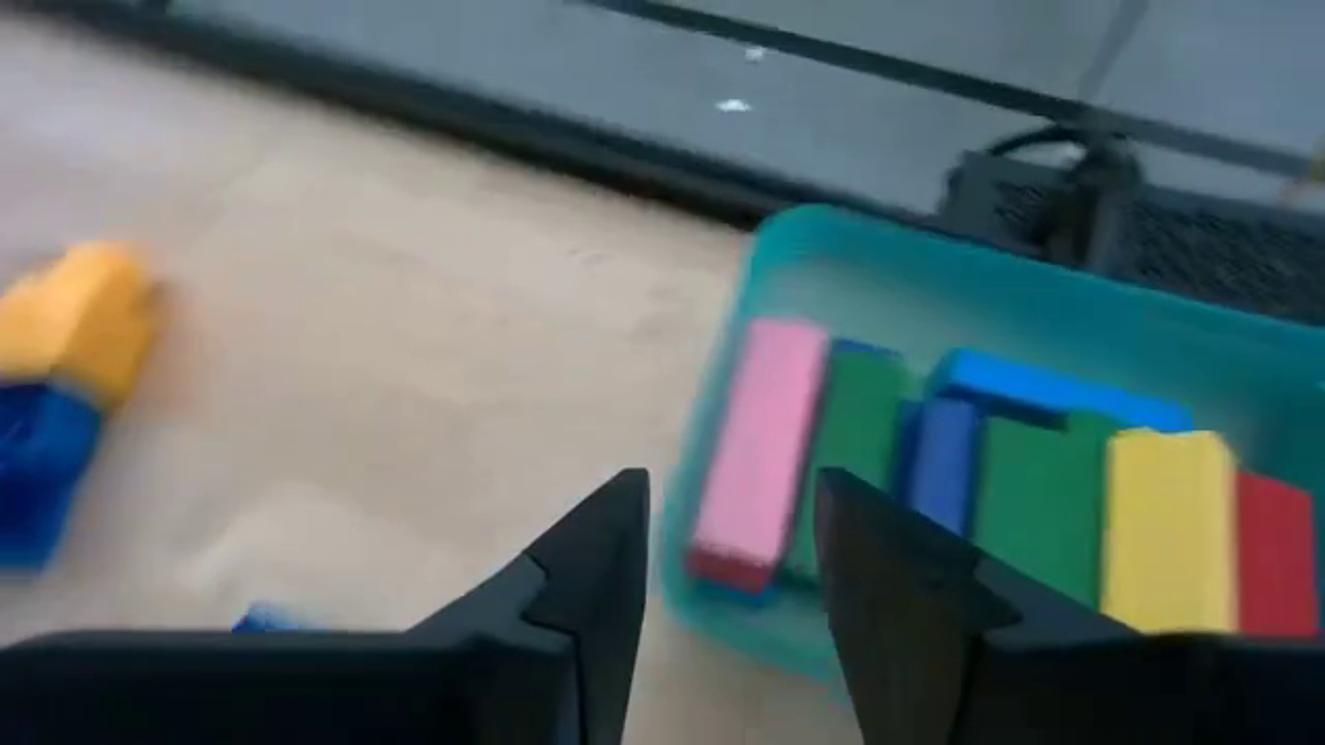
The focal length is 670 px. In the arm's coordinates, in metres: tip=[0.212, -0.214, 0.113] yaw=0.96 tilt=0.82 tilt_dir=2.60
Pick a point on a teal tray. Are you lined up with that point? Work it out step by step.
Teal tray: pixel (1224, 354)
Where the gripper would land if lowered vertically: (724, 582)
Offset right in the picture ~ 0.150 m
Offset up in the picture ~ 0.063 m
Picture right, in the arm's axes = (cos(yaw), sin(yaw)) = (cos(0.96), sin(0.96)) = (0.574, 0.819)
Picture up, in the arm's axes = (-sin(yaw), cos(yaw)) = (-0.819, 0.574)
Move = offset right * picture right + offset up * picture up = 0.150 * (0.574, 0.819) + 0.063 * (-0.819, 0.574) = (0.035, 0.159) m
New position = tip + move = (0.212, -0.214) + (0.035, 0.159) = (0.247, -0.055) m
Distance to move = sqrt(0.035**2 + 0.159**2) = 0.163 m
Lined up (within 0.02 m)? 0.163 >= 0.02, so no
